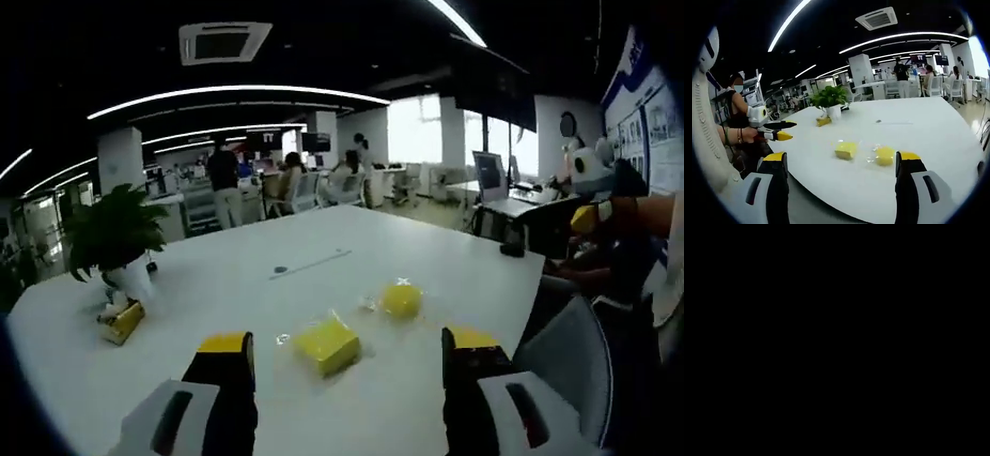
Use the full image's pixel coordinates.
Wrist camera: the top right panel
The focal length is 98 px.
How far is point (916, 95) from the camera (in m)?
2.454
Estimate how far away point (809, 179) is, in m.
0.320
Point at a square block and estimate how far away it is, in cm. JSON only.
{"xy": [846, 149], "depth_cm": 41.4}
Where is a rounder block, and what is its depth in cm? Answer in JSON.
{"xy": [884, 155], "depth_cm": 32.7}
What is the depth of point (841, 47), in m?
3.893
